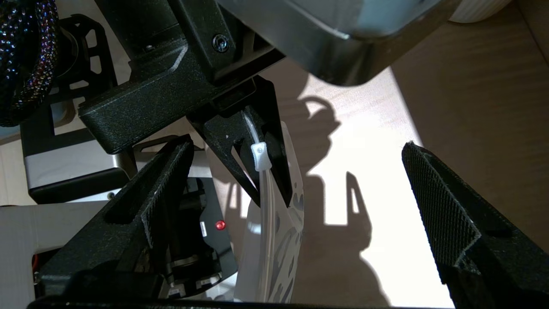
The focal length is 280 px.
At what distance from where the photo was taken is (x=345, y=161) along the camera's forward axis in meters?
0.272

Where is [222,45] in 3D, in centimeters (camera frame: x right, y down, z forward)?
(-1.9, -3.8, 9.6)

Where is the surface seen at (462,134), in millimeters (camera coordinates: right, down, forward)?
(183, -20, 271)

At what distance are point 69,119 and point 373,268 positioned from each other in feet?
1.634

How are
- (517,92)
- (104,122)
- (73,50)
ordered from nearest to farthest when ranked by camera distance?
1. (104,122)
2. (517,92)
3. (73,50)

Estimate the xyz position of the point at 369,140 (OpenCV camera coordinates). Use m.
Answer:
(0.093, -0.013, 0.274)

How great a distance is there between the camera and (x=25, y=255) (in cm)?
23.1

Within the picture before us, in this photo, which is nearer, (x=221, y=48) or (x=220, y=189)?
(x=221, y=48)

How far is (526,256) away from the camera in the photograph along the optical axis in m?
0.065

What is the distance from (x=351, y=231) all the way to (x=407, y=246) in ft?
0.168

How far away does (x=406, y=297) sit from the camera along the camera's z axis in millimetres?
240

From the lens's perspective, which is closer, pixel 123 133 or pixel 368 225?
pixel 123 133

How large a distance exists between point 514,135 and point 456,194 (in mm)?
258

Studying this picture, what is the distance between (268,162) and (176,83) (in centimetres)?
6.3

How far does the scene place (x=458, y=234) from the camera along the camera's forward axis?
78 mm

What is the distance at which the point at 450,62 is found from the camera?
29.2 centimetres

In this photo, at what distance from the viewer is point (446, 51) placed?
0.295 metres

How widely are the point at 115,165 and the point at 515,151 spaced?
0.501 metres

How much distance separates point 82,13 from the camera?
49.3 centimetres

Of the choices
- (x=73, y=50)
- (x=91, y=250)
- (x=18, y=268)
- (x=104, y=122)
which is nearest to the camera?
(x=91, y=250)

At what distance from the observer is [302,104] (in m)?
0.289

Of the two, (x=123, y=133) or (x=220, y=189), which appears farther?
(x=220, y=189)

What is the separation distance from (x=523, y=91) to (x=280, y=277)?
0.313m
